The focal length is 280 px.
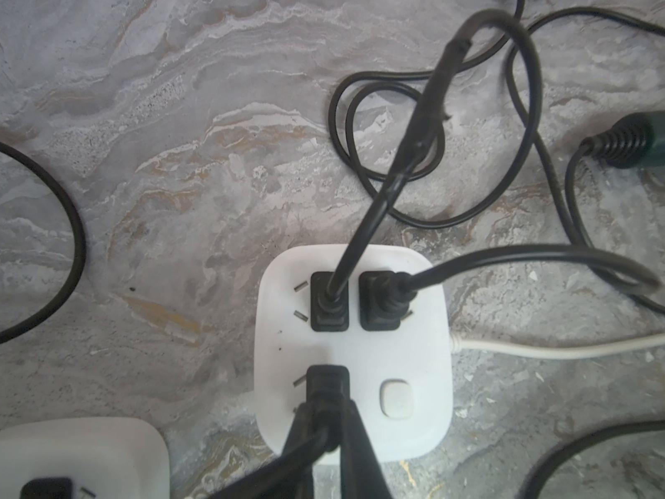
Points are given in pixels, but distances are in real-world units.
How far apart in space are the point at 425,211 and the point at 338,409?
0.430ft

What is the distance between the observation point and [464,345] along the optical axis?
167 mm

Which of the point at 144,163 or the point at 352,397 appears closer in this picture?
the point at 352,397

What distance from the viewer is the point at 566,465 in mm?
160

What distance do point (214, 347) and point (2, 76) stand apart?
0.21 metres

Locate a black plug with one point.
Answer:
(327,380)

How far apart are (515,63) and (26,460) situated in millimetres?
355

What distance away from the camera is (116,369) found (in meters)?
0.15

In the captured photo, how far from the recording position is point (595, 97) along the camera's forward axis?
0.21 metres

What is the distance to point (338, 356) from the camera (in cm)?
12.3

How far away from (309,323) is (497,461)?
0.14 m

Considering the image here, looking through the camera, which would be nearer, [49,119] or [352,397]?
[352,397]

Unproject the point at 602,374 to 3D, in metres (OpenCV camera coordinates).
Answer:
(0.165, 0.072, 0.173)

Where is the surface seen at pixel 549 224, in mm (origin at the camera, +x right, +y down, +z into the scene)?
(144, -15, 190)

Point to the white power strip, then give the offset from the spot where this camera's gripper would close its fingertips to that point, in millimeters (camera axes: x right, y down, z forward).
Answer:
(410, 359), offset (39, -3, 39)

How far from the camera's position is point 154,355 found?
0.15 m

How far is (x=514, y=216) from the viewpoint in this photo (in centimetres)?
18.8

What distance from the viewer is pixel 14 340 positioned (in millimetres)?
145

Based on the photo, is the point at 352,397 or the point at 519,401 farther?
the point at 519,401
